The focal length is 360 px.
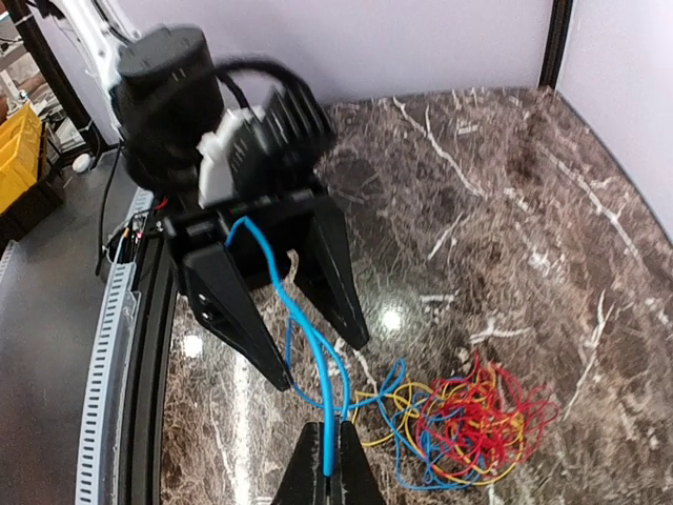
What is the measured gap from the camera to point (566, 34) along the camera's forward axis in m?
0.524

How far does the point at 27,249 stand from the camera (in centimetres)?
55.1

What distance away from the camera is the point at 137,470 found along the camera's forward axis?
0.310 metres

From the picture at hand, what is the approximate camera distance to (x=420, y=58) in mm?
614

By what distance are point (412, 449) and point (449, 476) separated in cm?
4.4

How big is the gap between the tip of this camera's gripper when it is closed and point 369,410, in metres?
0.258

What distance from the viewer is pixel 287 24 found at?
0.544m

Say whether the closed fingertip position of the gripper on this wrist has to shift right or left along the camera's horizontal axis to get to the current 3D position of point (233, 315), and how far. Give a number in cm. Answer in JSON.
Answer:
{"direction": "left", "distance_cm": 4.5}

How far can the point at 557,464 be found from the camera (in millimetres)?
258

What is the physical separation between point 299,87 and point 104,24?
0.837 ft

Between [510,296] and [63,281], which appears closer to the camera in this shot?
[510,296]

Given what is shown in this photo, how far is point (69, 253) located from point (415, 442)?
1.974 ft

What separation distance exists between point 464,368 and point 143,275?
0.428 meters

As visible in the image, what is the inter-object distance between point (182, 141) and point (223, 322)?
114 millimetres

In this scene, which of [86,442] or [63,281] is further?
[63,281]

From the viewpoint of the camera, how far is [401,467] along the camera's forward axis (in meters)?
0.290

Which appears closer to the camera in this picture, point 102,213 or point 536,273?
point 536,273

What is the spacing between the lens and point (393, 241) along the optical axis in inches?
17.21

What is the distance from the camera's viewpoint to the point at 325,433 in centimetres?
8.1

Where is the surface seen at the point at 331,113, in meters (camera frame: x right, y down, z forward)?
(0.009, -0.254, 0.621)

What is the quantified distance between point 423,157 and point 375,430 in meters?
0.386

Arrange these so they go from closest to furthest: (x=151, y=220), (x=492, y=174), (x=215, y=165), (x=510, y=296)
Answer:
1. (x=215, y=165)
2. (x=510, y=296)
3. (x=492, y=174)
4. (x=151, y=220)

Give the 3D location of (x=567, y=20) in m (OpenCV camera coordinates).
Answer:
(0.478, -0.462, 0.500)

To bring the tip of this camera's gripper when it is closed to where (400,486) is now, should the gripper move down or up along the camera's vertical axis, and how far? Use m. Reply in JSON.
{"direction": "down", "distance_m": 0.162}

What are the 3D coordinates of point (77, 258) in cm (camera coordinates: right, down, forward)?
(-42.0, 0.8, 50.9)

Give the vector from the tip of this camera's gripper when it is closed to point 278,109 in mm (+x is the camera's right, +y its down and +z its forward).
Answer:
(-18, -104, 30)

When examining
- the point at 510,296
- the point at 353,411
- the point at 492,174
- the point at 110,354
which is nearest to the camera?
the point at 353,411
